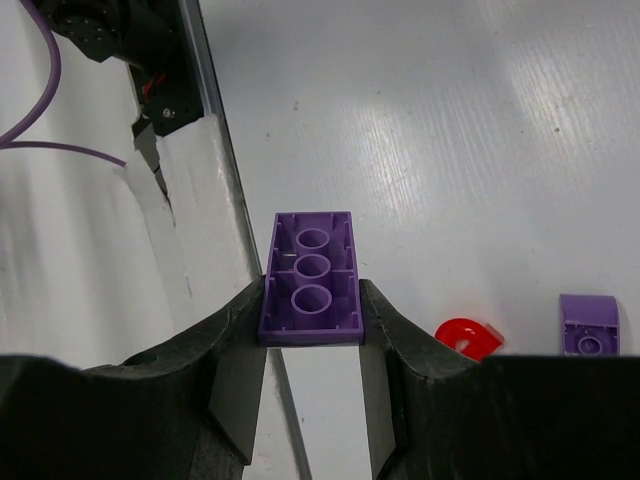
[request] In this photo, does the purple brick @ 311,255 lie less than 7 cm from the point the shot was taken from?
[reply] no
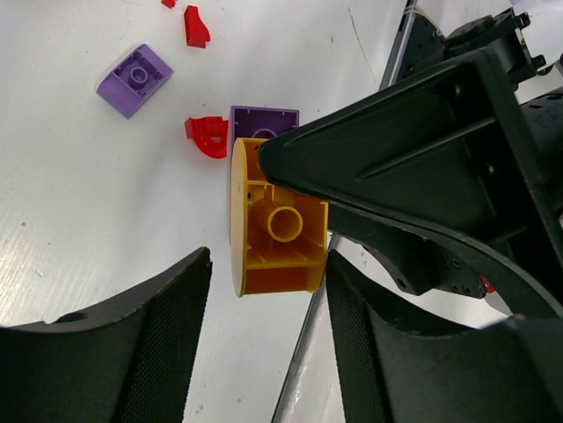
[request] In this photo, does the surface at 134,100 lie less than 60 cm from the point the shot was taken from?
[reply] yes
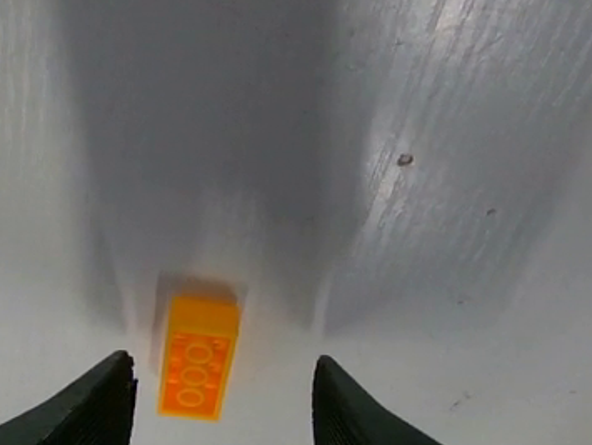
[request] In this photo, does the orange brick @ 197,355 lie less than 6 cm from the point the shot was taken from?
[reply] no
